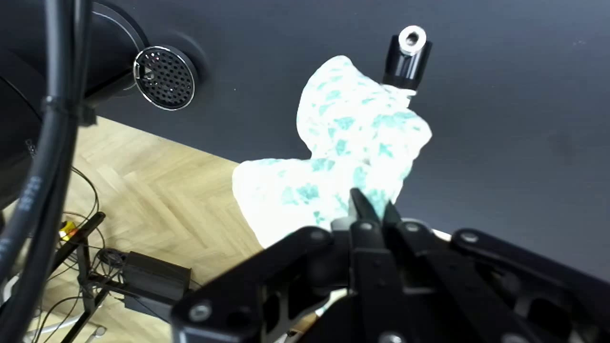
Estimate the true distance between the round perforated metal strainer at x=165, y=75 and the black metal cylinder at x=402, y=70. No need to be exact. 35 cm
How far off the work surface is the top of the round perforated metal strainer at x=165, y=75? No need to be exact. 3 cm
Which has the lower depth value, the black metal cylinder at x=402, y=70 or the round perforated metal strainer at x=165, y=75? The black metal cylinder
